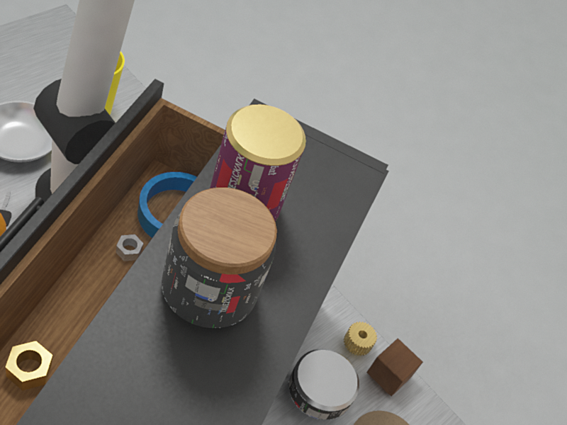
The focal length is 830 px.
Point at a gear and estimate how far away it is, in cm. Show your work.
Pixel: (360, 338)
Edge pixels: (351, 353), (368, 324)
Apparent size = √((368 − 351)² + (353 − 324)²) = 34 px
Real size ≈ 4.5 cm
Distance from the camera = focal length × real size ÷ apparent size = 830 × 4.5 ÷ 34 = 109.9 cm
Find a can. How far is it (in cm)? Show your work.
Pixel: (324, 384)
Edge pixels: (308, 415), (339, 354)
Apparent size = √((339 − 308)² + (415 − 354)²) = 68 px
Real size ≈ 8.7 cm
Distance from the camera = focal length × real size ÷ apparent size = 830 × 8.7 ÷ 68 = 106.2 cm
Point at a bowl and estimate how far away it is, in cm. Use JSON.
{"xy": [22, 132], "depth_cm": 119.9}
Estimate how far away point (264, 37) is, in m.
2.486
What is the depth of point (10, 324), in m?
0.818
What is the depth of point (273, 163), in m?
0.736
